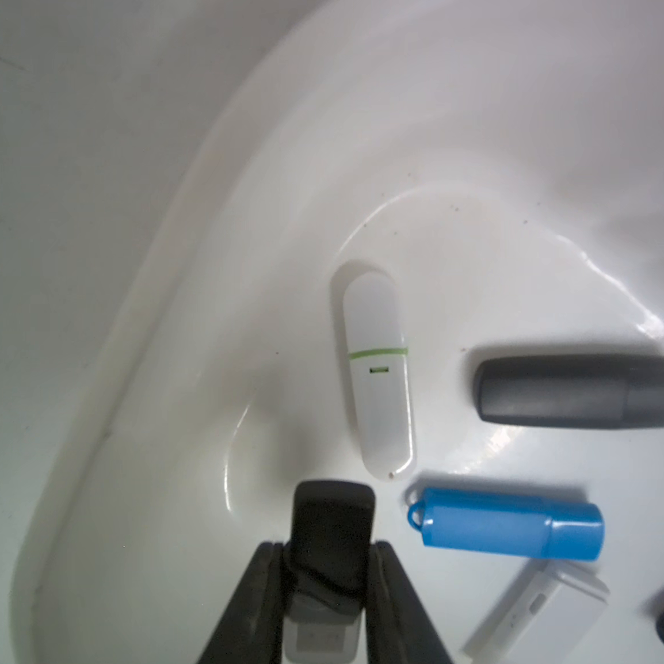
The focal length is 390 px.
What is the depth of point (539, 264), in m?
0.104
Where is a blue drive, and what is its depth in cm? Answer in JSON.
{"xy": [474, 521], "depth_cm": 11.6}
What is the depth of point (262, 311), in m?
0.118
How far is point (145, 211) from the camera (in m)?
0.117
